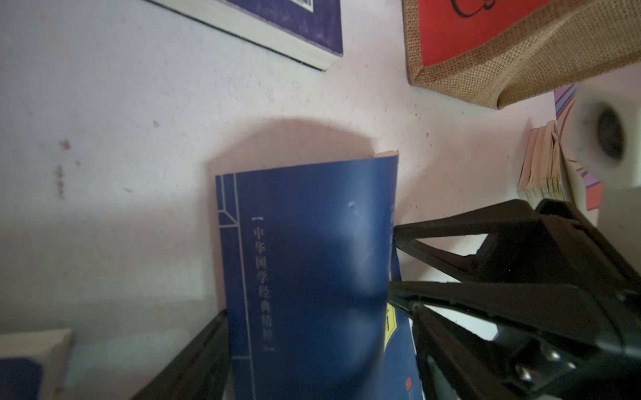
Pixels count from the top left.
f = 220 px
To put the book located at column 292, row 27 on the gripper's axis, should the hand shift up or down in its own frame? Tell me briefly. You'd move up.
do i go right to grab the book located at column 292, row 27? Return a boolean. false
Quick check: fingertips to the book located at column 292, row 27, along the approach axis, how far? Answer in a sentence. Measured along the approach axis, the fingertips are short of the book located at column 292, row 27 by 5.9 cm.
